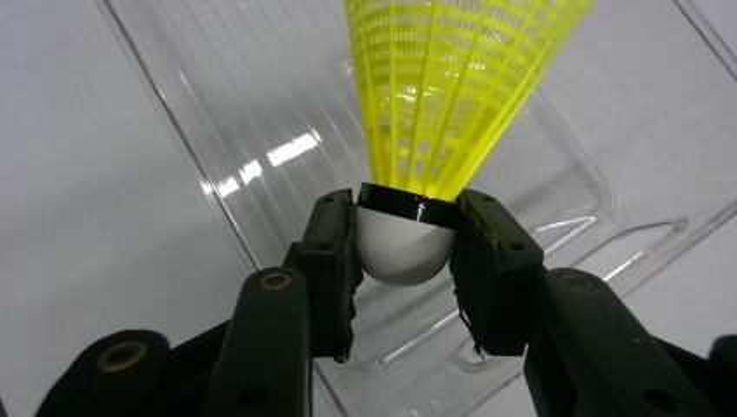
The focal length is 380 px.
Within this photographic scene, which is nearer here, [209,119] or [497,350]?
[497,350]

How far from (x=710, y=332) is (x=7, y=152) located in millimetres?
337

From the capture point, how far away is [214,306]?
16.3 centimetres

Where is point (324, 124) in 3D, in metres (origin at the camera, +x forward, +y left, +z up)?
(0.183, 0.022, 0.041)

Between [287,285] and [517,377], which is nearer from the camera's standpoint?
[287,285]

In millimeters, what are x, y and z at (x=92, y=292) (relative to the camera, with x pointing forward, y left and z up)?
(160, 118, -36)

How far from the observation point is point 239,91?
182mm

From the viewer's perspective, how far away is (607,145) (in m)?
0.194

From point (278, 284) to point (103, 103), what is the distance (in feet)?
0.531

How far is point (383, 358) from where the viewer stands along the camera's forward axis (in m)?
0.165

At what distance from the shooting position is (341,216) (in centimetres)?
9.2

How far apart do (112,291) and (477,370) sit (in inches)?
6.42

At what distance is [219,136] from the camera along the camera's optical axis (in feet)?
0.582

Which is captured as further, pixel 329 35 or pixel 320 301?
pixel 329 35

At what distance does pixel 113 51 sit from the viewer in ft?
0.594

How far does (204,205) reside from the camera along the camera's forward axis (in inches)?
6.73

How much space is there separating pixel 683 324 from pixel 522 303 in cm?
16.6

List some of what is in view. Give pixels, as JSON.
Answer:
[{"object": "yellow shuttlecock", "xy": [452, 89]}]
